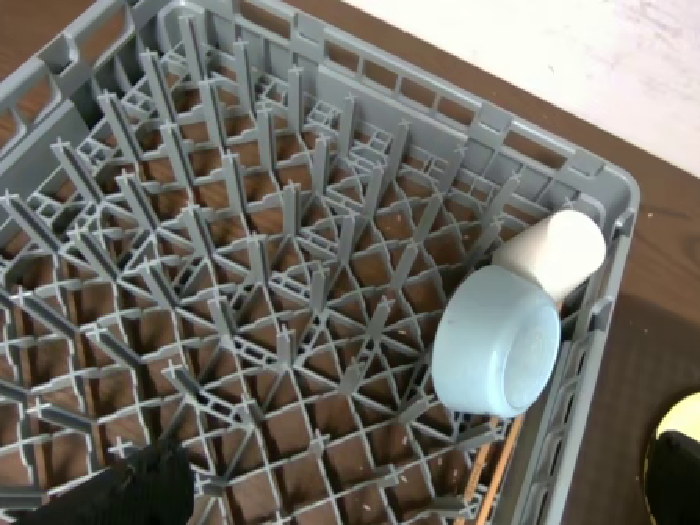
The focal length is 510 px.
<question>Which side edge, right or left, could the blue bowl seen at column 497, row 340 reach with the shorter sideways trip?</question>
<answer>Right</answer>
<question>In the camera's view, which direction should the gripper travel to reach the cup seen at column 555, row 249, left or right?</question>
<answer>Right</answer>
